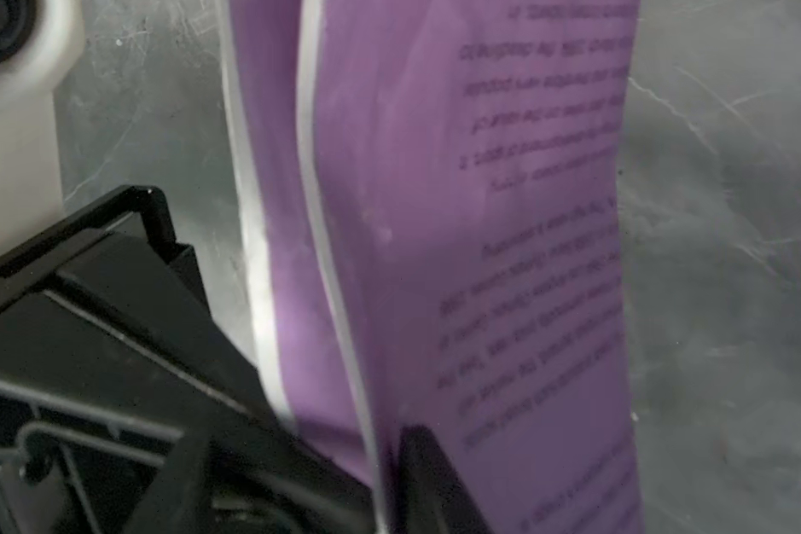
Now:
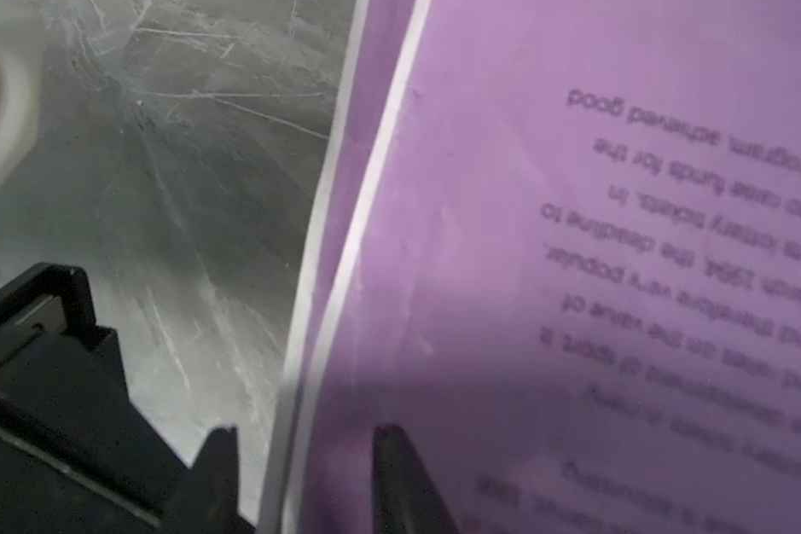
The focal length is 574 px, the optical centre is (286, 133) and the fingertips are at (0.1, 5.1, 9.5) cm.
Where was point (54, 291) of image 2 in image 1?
[135, 208]
